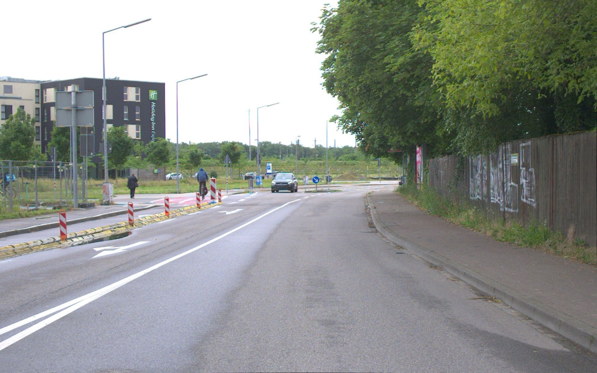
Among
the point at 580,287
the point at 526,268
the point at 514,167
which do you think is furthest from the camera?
the point at 514,167

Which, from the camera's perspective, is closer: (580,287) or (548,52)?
(548,52)

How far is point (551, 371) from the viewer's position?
8.67m

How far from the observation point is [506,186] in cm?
2516

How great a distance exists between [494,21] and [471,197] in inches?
871

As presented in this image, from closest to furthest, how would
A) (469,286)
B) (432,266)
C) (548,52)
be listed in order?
(548,52) < (469,286) < (432,266)

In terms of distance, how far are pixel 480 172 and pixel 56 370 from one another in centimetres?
2325

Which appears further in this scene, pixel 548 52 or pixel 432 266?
pixel 432 266

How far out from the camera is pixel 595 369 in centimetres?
883

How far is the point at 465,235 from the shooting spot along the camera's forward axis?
79.8 feet

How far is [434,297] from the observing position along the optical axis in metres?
13.8

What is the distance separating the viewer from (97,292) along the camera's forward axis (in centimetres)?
1376

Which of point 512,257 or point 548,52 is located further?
point 512,257

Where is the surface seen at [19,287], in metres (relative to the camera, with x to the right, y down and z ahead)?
(-3.86, 1.45, 14.88)

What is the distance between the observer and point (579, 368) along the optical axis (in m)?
8.87

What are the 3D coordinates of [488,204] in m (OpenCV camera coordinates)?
(5.22, 0.58, 29.01)

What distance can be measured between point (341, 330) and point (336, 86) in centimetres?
2440

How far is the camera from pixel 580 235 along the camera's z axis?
1862 cm

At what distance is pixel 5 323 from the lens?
1095 cm

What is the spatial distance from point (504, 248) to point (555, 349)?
10066 mm

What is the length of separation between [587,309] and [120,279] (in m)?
7.22

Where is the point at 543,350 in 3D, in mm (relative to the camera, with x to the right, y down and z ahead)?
(2264, 1530, 9760)

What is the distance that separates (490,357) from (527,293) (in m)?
3.97
